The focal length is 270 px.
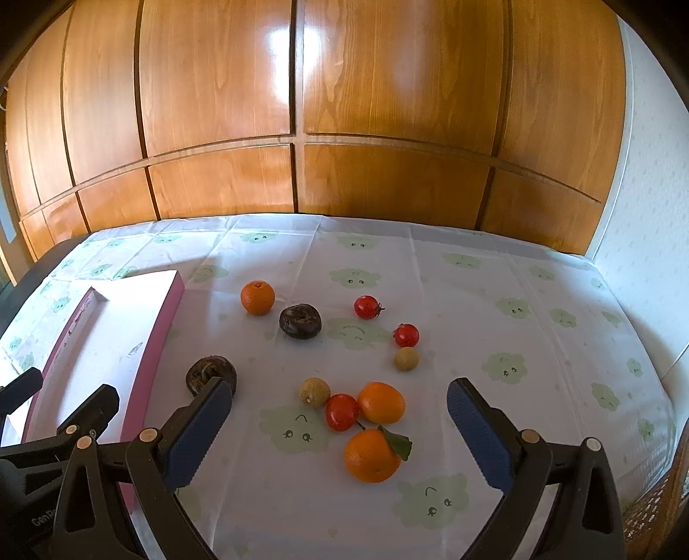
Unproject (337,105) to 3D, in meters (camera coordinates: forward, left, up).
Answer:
(0.373, 0.002, 0.342)

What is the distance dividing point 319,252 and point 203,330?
208 millimetres

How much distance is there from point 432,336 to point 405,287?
0.09m

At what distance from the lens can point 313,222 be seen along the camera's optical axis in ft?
1.55

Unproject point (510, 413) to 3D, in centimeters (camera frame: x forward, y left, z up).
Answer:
(20.6, -17.1, -11.2)

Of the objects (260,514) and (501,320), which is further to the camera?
(501,320)

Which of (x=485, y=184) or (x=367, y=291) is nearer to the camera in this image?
(x=367, y=291)

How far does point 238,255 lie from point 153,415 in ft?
0.88

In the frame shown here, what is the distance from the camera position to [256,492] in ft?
0.51

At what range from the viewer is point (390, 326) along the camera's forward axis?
11.56 inches

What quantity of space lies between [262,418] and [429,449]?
144 millimetres

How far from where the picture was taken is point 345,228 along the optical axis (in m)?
0.46

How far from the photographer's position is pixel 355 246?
41.9 centimetres

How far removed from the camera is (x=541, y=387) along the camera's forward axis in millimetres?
225

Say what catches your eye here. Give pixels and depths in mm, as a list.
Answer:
- tablecloth (430, 275): 370 mm

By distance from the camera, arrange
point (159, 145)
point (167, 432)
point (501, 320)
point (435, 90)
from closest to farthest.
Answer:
point (167, 432), point (501, 320), point (435, 90), point (159, 145)

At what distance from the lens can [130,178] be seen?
18.18 inches

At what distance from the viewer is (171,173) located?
46.1cm
